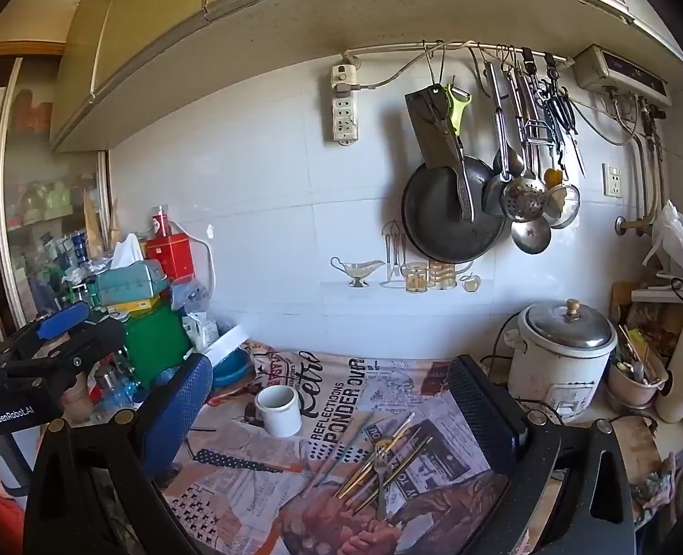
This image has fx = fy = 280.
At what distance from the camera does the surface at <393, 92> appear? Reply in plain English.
Maybe 54.6 centimetres.

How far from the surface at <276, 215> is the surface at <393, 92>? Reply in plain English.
Around 43.0 centimetres, point to point.

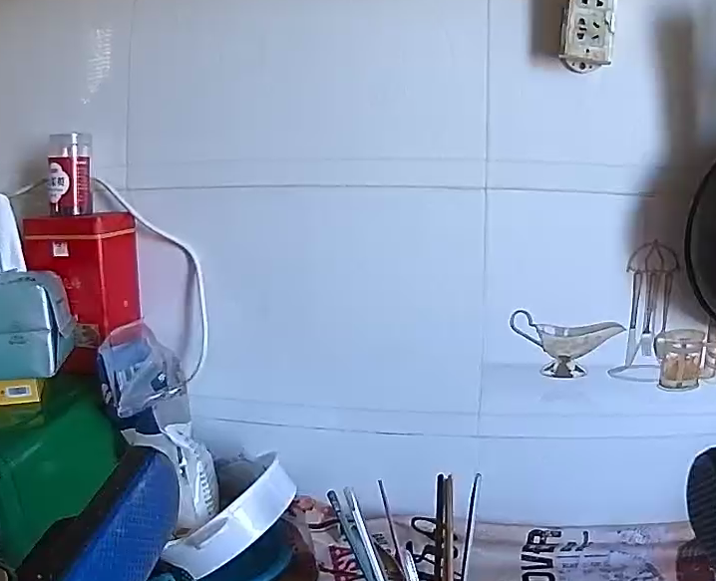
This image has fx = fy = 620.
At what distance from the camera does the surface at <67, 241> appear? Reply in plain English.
Maybe 66.0 centimetres.

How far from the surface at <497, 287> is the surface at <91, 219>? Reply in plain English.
Around 46.9 centimetres, point to point.

